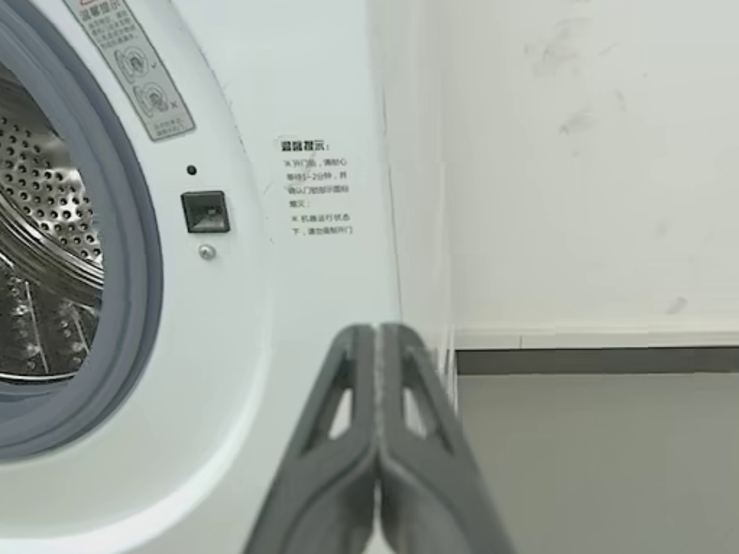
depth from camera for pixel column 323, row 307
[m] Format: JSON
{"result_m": 0.366}

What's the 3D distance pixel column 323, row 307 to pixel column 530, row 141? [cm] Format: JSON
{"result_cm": 61.1}

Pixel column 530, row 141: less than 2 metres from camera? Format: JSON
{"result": true}

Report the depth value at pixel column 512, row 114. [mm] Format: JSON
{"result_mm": 894}

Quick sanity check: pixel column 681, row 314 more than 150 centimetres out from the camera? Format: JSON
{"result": false}

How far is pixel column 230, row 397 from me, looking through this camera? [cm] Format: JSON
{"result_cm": 42.0}

